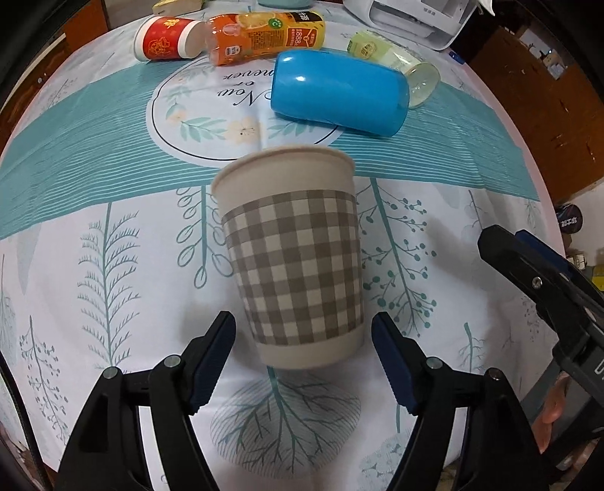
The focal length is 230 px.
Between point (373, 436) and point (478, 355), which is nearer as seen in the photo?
point (373, 436)

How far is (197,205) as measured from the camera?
14.3cm

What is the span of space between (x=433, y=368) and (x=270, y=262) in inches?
2.86

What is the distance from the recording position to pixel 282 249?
83 millimetres

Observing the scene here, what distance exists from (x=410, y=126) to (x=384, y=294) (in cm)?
18.2

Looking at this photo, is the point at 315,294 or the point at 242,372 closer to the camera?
the point at 315,294

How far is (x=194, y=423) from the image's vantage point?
0.109 meters

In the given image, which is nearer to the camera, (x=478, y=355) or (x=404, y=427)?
(x=404, y=427)

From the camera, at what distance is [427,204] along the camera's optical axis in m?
0.177

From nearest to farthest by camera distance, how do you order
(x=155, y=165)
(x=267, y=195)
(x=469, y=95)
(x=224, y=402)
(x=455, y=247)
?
(x=267, y=195)
(x=224, y=402)
(x=155, y=165)
(x=455, y=247)
(x=469, y=95)

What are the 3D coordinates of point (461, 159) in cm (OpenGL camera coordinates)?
(18.9, 11.3, -20.7)

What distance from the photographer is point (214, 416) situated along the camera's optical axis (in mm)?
113

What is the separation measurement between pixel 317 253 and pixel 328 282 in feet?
0.039

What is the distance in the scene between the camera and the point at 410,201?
174mm

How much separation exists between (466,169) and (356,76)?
6.75 inches

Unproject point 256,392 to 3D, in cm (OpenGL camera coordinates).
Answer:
(-2.6, -8.2, -12.2)

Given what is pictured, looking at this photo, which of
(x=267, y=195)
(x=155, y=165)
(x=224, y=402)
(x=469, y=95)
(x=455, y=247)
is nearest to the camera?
(x=267, y=195)

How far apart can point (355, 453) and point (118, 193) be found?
0.263 m

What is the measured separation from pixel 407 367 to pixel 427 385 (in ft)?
0.036

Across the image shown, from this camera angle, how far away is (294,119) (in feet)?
0.568

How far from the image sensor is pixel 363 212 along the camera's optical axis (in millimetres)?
163

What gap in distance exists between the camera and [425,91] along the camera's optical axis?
7.36 inches

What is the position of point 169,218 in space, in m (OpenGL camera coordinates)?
(-0.088, 0.026, -0.137)
